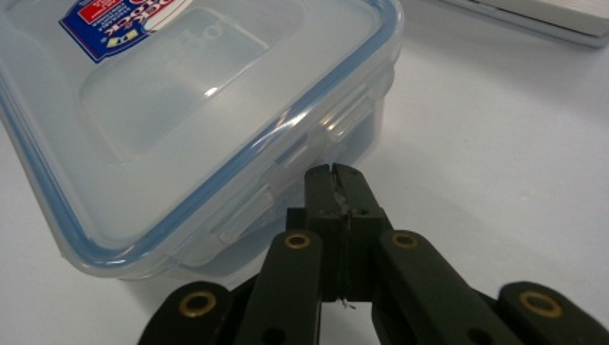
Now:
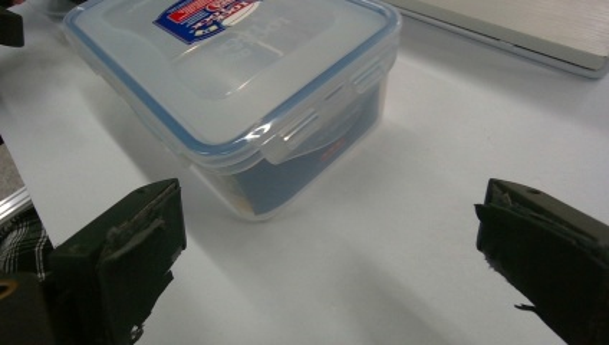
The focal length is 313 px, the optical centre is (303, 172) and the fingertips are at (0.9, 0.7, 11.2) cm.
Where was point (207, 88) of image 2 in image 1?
[114, 142]
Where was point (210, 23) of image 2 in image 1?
[129, 26]
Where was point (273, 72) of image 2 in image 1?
[204, 120]
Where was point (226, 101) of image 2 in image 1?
[137, 167]
